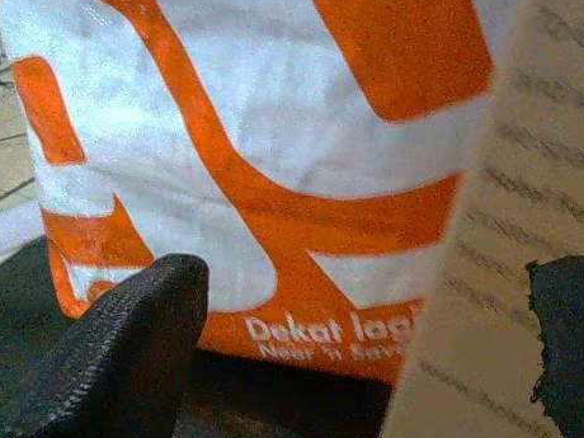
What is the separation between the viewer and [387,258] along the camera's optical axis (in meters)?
0.237

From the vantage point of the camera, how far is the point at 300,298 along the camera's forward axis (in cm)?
26.5

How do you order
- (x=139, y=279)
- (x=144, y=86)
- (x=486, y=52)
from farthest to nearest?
(x=144, y=86) > (x=486, y=52) > (x=139, y=279)

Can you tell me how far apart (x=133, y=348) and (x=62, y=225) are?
26.6 centimetres

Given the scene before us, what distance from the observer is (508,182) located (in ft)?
0.459

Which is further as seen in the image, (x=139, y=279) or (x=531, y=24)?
(x=531, y=24)

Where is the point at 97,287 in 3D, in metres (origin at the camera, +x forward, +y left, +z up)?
(0.320, 0.118, -0.042)

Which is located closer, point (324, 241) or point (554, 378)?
point (554, 378)

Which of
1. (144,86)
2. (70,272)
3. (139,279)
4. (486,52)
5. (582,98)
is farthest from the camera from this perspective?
(70,272)

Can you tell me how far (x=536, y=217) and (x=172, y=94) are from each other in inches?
6.27

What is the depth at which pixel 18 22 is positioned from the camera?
0.857 ft

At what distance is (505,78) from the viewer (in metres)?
0.129

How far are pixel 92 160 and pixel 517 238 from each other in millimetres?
210

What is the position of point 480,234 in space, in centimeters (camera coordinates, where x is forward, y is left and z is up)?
(15.3, -5.8, -0.5)

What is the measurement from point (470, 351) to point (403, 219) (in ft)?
0.223

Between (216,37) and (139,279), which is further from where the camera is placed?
(216,37)

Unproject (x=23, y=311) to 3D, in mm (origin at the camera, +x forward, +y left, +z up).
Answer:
(375, 188, -65)

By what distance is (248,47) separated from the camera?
0.200 m

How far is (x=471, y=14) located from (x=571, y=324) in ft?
0.429

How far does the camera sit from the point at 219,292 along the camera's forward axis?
280 mm

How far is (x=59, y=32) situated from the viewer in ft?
0.804

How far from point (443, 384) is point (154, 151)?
164 mm

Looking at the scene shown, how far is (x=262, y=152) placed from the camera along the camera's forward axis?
222 millimetres
